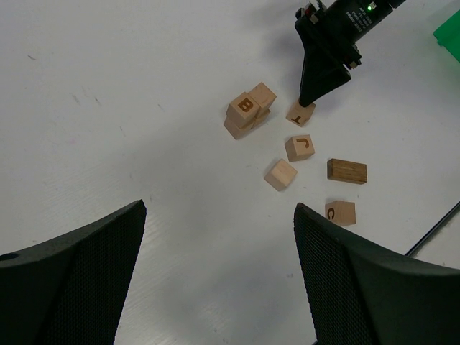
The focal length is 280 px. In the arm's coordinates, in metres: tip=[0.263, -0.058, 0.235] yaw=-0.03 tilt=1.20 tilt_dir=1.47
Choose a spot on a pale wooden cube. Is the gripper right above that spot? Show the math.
Pale wooden cube: at (280, 176)
Where the gripper would land: (193, 242)
Error right in the picture ≈ 0.111 m
Error up in the picture ≈ 0.088 m
Picture right, in the arm's axes = (cos(yaw), sin(yaw)) = (cos(-0.03), sin(-0.03)) = (1.000, -0.030)
Picture up, in the arm's axes = (-sin(yaw), cos(yaw)) = (0.030, 1.000)
Move = error right · picture right + error up · picture up = 0.111 · (1.000, -0.030) + 0.088 · (0.030, 1.000) = (0.114, 0.085) m
Goal = tip + move = (0.263, -0.058) + (0.114, 0.085) = (0.377, 0.027) m
Length of the move = √(0.114² + 0.085²) = 0.142 m
Lined up (within 0.02 m)? 0.142 ≥ 0.02, so no
